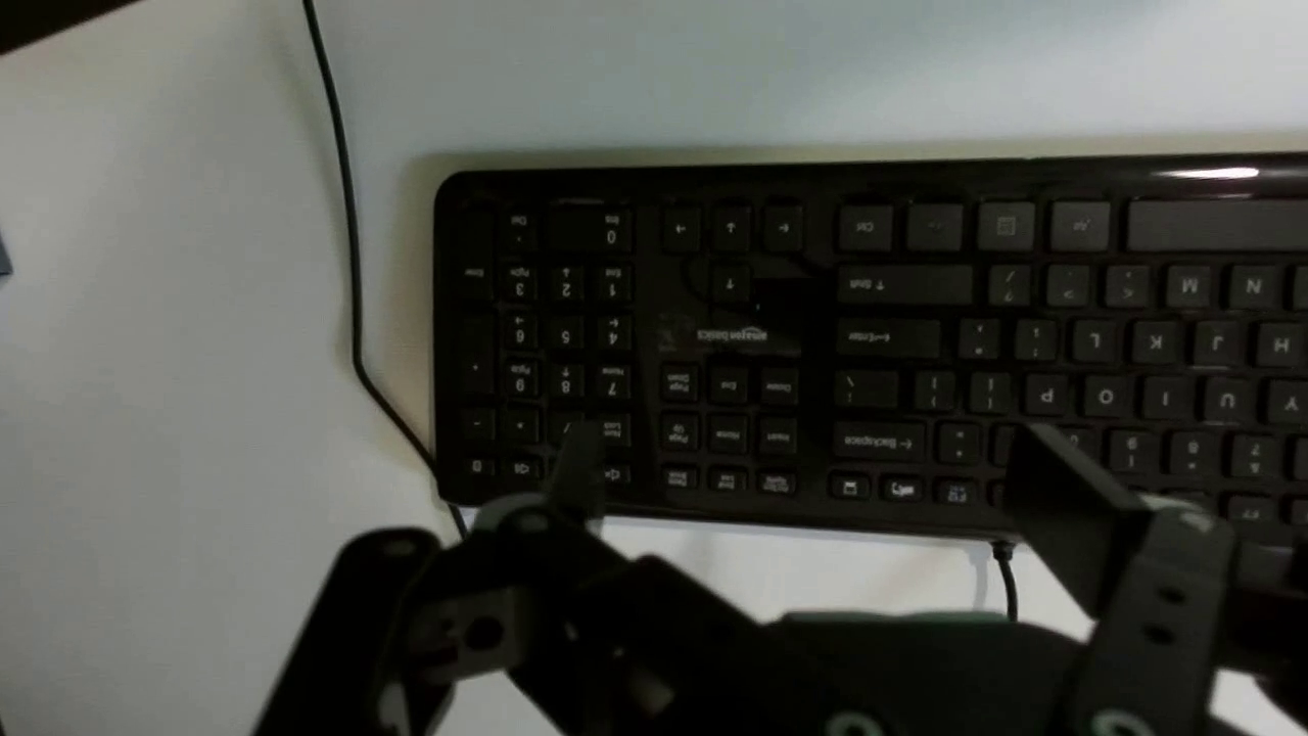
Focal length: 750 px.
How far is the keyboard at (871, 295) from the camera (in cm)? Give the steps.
Real size: about 13.6 cm
Endpoints: (871, 163), (871, 530)
Apparent size = 530 - 163 = 367 px
Depth = focal length * real size / apparent size = 750 * 13.6 / 367 = 27.8 cm
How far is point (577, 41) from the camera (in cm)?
29.6
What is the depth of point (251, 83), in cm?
32.5
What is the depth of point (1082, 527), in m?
0.131
